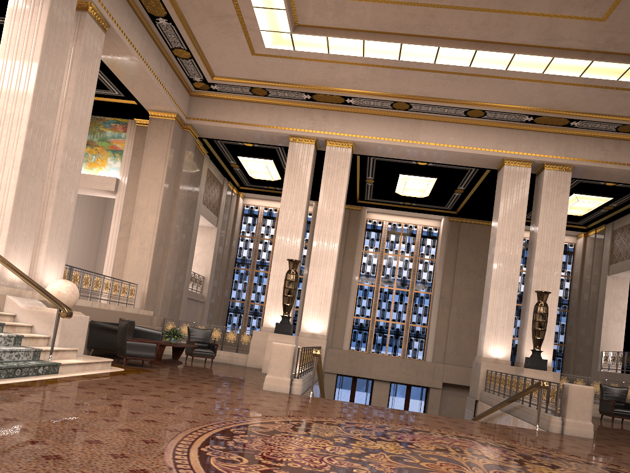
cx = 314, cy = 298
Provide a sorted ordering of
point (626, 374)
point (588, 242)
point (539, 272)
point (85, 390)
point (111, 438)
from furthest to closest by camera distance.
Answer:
point (588, 242)
point (626, 374)
point (539, 272)
point (85, 390)
point (111, 438)

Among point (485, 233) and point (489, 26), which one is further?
point (485, 233)

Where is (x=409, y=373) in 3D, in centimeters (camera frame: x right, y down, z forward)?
(354, 280, 2032)

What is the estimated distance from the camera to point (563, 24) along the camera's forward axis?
10.2m

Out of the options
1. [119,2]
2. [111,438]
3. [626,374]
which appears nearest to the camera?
[111,438]

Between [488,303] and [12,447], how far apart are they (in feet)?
40.8

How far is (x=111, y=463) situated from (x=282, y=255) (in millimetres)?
11384

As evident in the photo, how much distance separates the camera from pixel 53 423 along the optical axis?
432 centimetres

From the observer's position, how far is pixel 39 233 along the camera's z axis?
943cm

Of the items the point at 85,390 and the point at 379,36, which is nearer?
the point at 85,390

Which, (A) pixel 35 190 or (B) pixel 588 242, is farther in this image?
(B) pixel 588 242

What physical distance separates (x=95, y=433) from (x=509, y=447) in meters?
4.67

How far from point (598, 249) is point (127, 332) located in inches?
662

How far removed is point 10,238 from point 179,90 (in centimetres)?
736

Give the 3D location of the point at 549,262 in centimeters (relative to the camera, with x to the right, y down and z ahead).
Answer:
(608, -95, 1403)

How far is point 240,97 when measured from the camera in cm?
1482

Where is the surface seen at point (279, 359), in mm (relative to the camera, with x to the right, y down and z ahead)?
(-600, 1020, 9040)

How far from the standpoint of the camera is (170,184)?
48.2 feet

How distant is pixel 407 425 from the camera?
712 cm

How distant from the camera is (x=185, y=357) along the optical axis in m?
14.4

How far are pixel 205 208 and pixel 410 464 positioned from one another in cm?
1491

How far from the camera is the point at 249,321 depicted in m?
21.9

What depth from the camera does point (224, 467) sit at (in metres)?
3.72
